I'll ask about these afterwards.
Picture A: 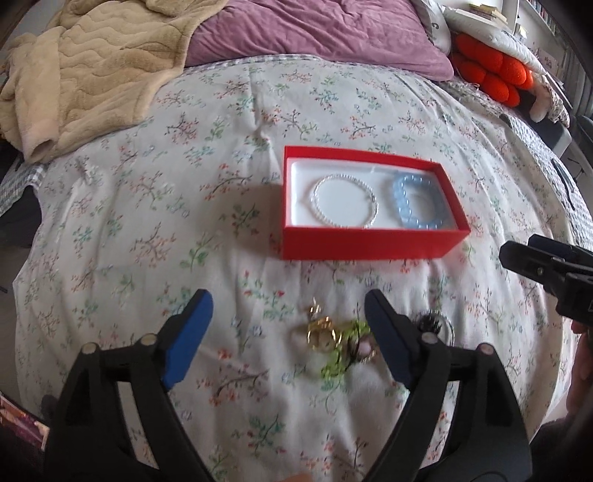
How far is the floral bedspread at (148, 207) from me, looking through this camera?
It's about 231 mm away.

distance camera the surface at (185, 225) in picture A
The depth is 220 mm.

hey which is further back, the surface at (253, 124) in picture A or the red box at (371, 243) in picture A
Probably the surface at (253, 124) in picture A.

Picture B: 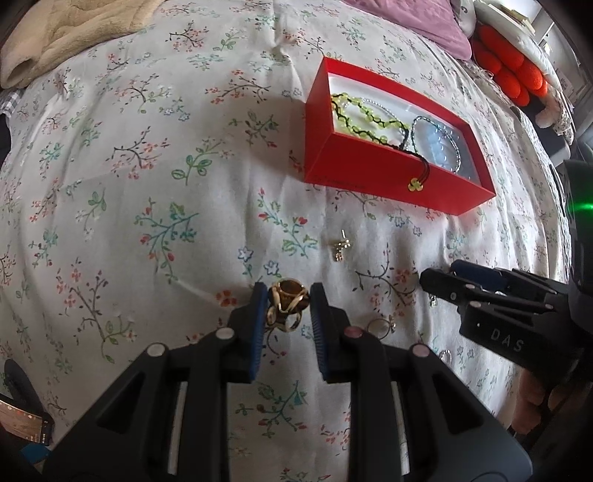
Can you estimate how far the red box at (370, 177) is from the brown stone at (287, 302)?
Roughly 102 mm.

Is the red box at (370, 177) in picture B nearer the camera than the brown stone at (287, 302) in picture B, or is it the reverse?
Pretty sure it's the brown stone.

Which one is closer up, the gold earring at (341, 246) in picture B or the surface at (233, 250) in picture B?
Going with the surface at (233, 250) in picture B.

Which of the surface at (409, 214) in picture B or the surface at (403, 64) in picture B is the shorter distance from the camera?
I'd say the surface at (409, 214) in picture B.

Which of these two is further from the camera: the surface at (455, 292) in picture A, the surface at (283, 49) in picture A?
The more distant is the surface at (283, 49) in picture A.

